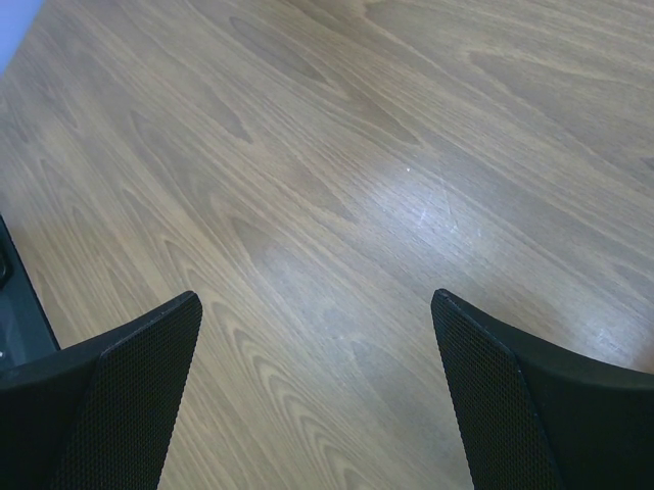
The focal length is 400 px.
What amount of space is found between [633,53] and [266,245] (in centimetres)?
28.1

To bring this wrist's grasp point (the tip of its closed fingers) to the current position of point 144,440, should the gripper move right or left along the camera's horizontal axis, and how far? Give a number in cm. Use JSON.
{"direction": "left", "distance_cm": 4.3}

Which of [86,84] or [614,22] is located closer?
[614,22]

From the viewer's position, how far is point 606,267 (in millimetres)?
226

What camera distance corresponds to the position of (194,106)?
0.41 m

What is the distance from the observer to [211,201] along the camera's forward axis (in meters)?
0.38

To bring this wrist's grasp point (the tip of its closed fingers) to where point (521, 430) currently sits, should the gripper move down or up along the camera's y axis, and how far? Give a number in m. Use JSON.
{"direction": "down", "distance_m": 0.018}

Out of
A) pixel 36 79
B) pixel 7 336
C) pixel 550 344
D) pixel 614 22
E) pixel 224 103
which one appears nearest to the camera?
pixel 550 344

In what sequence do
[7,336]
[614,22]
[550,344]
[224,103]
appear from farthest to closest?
[7,336], [224,103], [614,22], [550,344]

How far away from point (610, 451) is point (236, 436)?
1.012ft

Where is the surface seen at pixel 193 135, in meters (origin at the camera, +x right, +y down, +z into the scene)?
(-0.138, -0.113, 0.404)

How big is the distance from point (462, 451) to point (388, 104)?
247 millimetres

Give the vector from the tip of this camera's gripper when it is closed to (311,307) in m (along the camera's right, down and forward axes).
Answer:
(-0.008, 0.027, 0.159)

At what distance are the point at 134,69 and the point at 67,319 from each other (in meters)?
0.30

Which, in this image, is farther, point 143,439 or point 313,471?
point 313,471

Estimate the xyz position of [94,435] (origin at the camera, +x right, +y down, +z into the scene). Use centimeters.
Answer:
(-4.9, 4.0, 8.3)

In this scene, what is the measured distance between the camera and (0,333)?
498 millimetres

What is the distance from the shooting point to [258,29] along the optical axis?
1.279 feet

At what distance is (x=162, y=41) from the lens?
0.46m

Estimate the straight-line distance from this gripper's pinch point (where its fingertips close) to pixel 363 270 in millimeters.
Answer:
148

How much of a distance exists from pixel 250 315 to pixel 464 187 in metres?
0.19

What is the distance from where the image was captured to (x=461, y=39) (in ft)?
0.95

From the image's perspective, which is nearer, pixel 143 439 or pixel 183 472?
pixel 143 439

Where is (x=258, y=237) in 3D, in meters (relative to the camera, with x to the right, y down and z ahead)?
(-0.061, -0.008, 0.344)

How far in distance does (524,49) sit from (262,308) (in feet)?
0.88

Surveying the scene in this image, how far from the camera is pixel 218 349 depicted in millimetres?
341

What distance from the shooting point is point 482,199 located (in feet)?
0.87
